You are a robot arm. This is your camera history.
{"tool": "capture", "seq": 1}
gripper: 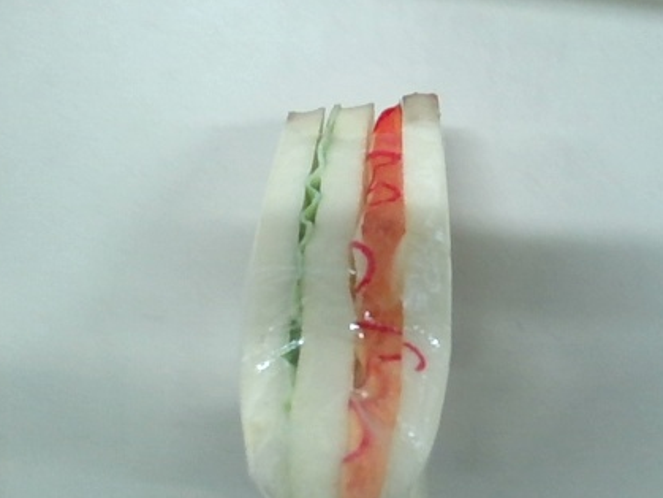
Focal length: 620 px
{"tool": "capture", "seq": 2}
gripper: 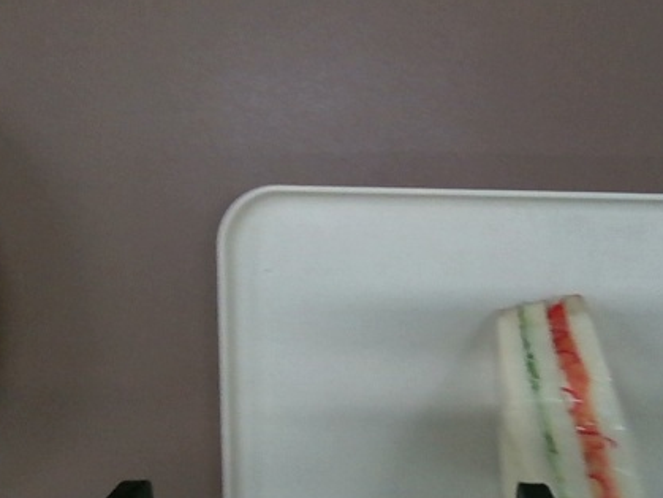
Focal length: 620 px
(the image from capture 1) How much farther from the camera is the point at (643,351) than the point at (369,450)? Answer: Looks like 0.121 metres.
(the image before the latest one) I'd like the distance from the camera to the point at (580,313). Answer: Somewhere near 0.238 metres.
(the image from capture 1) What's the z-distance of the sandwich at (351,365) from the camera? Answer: The camera is 0.125 metres from the sandwich at (351,365).
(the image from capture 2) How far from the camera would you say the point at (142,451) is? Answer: It's roughly 0.381 metres from the lens.
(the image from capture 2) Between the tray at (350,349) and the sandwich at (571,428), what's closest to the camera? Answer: The sandwich.
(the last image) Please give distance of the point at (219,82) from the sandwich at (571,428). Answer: Roughly 0.262 metres.
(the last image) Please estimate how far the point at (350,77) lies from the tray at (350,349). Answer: approx 0.152 metres
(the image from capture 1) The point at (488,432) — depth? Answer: I'd estimate 0.251 metres.
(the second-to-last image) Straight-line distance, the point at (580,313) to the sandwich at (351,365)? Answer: About 0.148 metres, straight-line.
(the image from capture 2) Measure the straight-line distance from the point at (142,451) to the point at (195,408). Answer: roughly 0.045 metres
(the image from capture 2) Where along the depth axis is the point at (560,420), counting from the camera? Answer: Maybe 0.287 metres.
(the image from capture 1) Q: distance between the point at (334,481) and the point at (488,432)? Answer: roughly 0.152 metres
